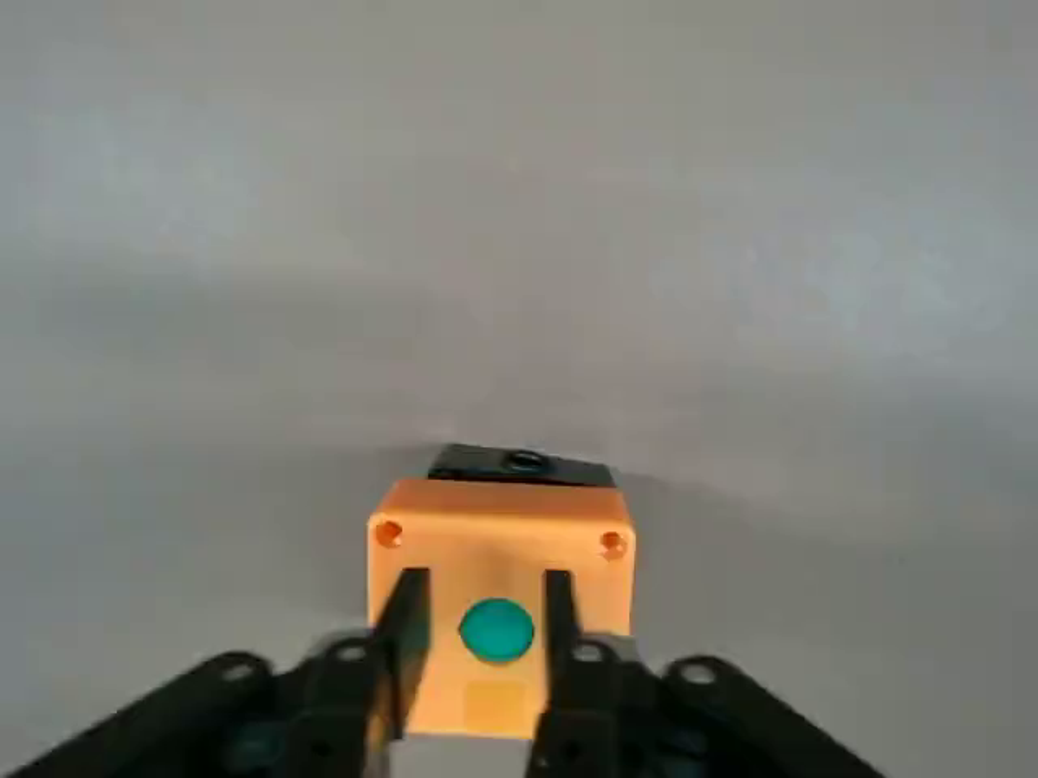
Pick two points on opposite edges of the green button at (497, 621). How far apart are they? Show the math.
True span ≈ 1.9 cm
Endpoints: (497, 598), (497, 663)
Apparent span = 663 - 598 = 65 px
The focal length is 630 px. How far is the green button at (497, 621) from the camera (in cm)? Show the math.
Depth = focal length · true span / apparent span = 630 · 1.9 / 65 = 18.4 cm
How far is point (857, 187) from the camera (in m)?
0.237
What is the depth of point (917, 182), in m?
0.236
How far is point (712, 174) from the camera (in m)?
0.238
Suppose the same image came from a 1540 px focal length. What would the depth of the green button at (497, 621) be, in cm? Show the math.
Depth = focal length · true span / apparent span = 1540 · 1.9 / 65 = 45.0 cm
